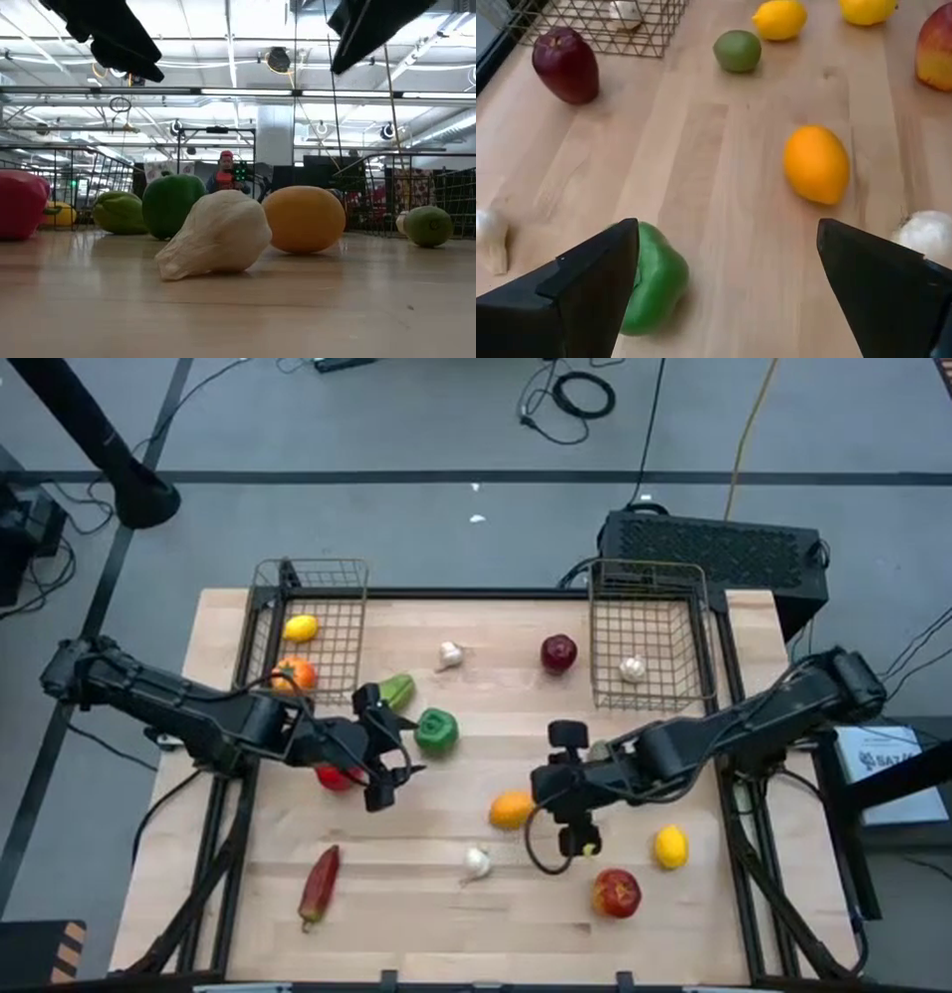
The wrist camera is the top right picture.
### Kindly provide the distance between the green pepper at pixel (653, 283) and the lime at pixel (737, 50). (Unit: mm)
I'd say 296 millimeters.

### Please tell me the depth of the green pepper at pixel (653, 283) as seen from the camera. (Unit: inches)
8.4 inches or so.

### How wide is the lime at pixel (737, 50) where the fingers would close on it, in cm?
About 5.7 centimeters, judging by the image.

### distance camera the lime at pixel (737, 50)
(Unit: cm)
38.8 centimeters.

